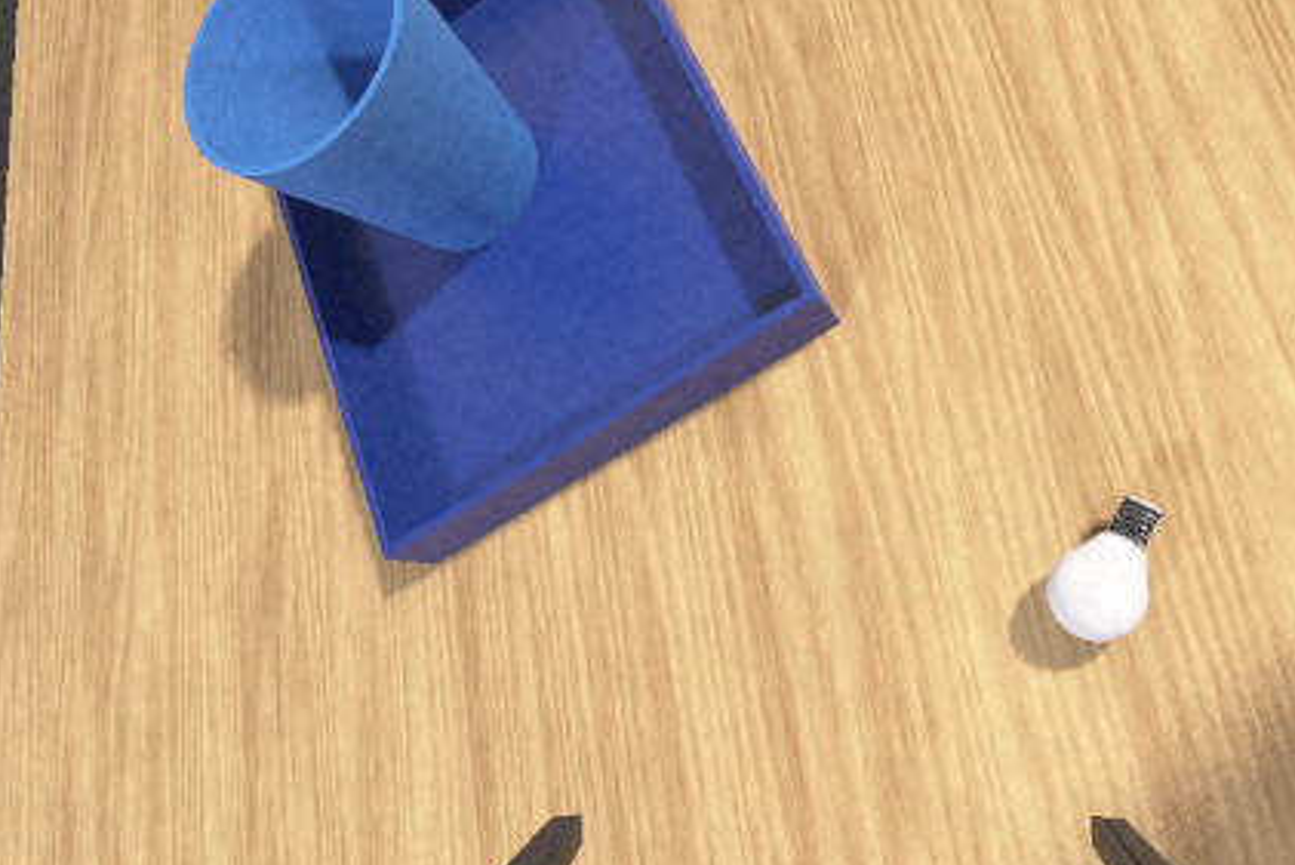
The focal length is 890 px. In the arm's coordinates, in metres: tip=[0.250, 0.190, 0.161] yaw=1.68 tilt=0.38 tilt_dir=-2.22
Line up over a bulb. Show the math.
Bulb: at (1105, 577)
Where the gripper would land: (961, 732)
Gap right in the picture ~ 0.042 m
Gap up in the picture ~ 0.042 m
Picture right, in the arm's axes = (cos(yaw), sin(yaw)) = (cos(1.68), sin(1.68)) = (-0.109, 0.994)
Picture up, in the arm's axes = (-sin(yaw), cos(yaw)) = (-0.994, -0.109)
Move = gap right * picture right + gap up * picture up = 0.042 * (-0.109, 0.994) + 0.042 * (-0.994, -0.109) = (-0.046, 0.037) m
Goal = tip + move = (0.250, 0.190) + (-0.046, 0.037) = (0.204, 0.227) m
Length of the move = sqrt((-0.046)**2 + 0.037**2) = 0.059 m
Already lined up (within 0.02 m)? 0.059 >= 0.02, so no
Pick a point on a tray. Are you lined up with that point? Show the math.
Tray: at (579, 257)
Where the gripper would land: (961, 732)
Gap right in the picture ~ -0.131 m
Gap up in the picture ~ 0.165 m
Picture right, in the arm's axes = (cos(yaw), sin(yaw)) = (cos(1.68), sin(1.68)) = (-0.109, 0.994)
Picture up, in the arm's axes = (-sin(yaw), cos(yaw)) = (-0.994, -0.109)
Move = gap right * picture right + gap up * picture up = -0.131 * (-0.109, 0.994) + 0.165 * (-0.994, -0.109) = (-0.150, -0.148) m
Goal = tip + move = (0.250, 0.190) + (-0.150, -0.148) = (0.100, 0.042) m
Length of the move = sqrt((-0.150)**2 + (-0.148)**2) = 0.211 m
Lined up (within 0.02 m)? 0.211 >= 0.02, so no
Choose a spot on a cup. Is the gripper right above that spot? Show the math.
Cup: at (315, 66)
Where the gripper would land: (961, 732)
Gap right in the picture ~ -0.208 m
Gap up in the picture ~ 0.228 m
Picture right, in the arm's axes = (cos(yaw), sin(yaw)) = (cos(1.68), sin(1.68)) = (-0.109, 0.994)
Picture up, in the arm's axes = (-sin(yaw), cos(yaw)) = (-0.994, -0.109)
Move = gap right * picture right + gap up * picture up = -0.208 * (-0.109, 0.994) + 0.228 * (-0.994, -0.109) = (-0.204, -0.232) m
Goal = tip + move = (0.250, 0.190) + (-0.204, -0.232) = (0.046, -0.042) m
Length of the move = sqrt((-0.204)**2 + (-0.232)**2) = 0.309 m
Lined up (within 0.02 m)? 0.309 >= 0.02, so no
